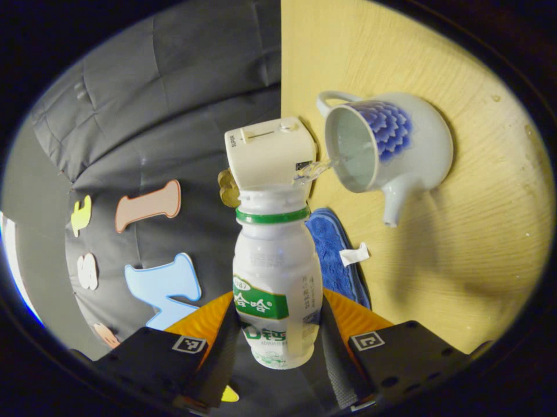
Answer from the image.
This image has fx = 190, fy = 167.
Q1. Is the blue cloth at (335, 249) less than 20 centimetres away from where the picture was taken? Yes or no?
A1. No

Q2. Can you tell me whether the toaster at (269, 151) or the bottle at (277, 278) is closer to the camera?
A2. The bottle

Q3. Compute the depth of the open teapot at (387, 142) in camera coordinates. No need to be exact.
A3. 8 centimetres

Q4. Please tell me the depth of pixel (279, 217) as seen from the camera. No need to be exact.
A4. 9 centimetres

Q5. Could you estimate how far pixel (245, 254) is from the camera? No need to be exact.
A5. 9 centimetres

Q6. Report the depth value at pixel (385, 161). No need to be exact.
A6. 8 centimetres

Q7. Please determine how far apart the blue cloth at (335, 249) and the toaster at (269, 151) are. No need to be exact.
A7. 23 centimetres

